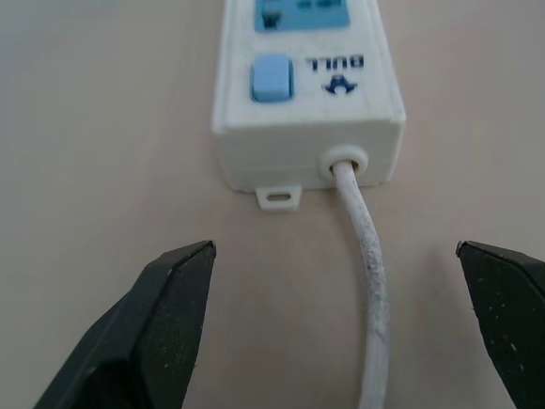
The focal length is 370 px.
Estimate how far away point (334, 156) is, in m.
0.12
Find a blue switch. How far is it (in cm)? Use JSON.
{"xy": [273, 68], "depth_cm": 11.6}
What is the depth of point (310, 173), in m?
0.13
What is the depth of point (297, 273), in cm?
11.9
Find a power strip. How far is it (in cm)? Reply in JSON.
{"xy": [309, 99], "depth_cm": 11.2}
